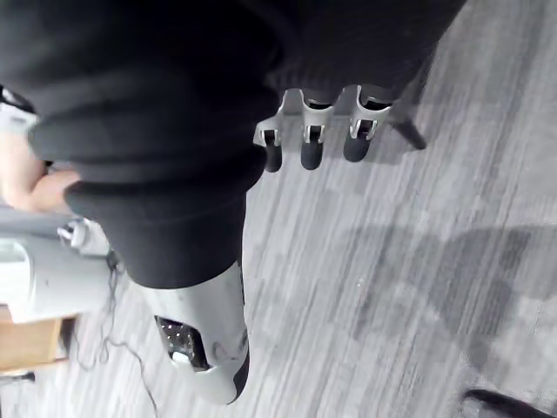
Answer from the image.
Input: I'm trying to figure out if the point at column 171, row 305 or the point at column 289, row 198 is closer to the camera. Which?
Output: point at column 171, row 305
Input: What is the distance between the camera and the point at column 115, row 92, in mm? Number only.
Output: 39
Input: How far off is the point at column 426, row 118 from whoever took this picture, in mm? Number only.
Output: 589
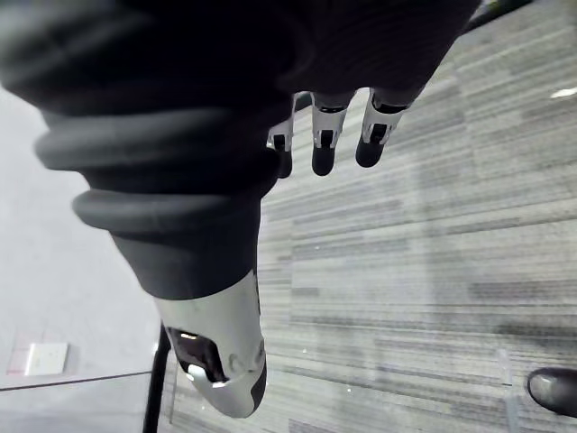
Input: I'm trying to figure out if the point at column 136, row 348 or the point at column 307, row 265 is closer to the camera. Which?
Output: point at column 307, row 265
Input: What is the distance between the camera and the point at column 457, row 380, in mm? Number only.
Output: 502
Input: How far off is the point at column 459, row 327 from whoever took this picture, in mm? Number only.
Output: 523
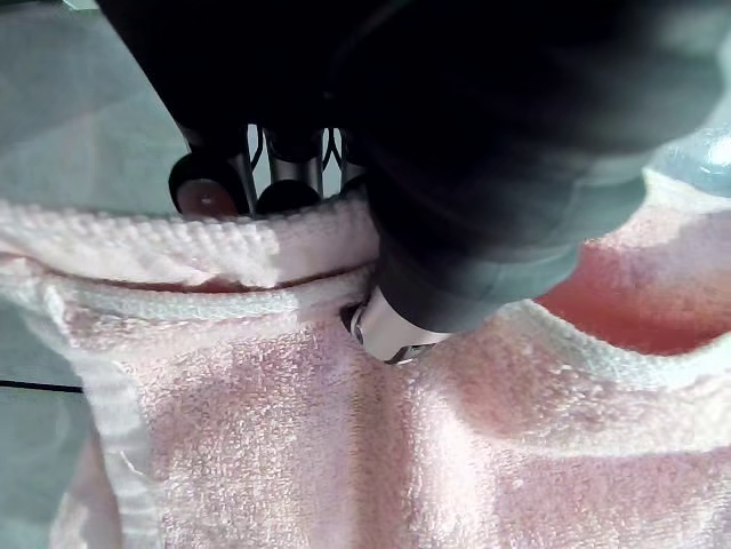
Input: I'm trying to figure out if the point at column 288, row 217 or the point at column 308, row 526 is closer to the camera. Which?
Output: point at column 288, row 217
Input: What is the distance between the camera and the point at column 126, row 245, in mm? Number only.
Output: 101
Input: How far off is the point at column 345, row 303 from whoever took this picture, in mm? Number only.
Output: 109
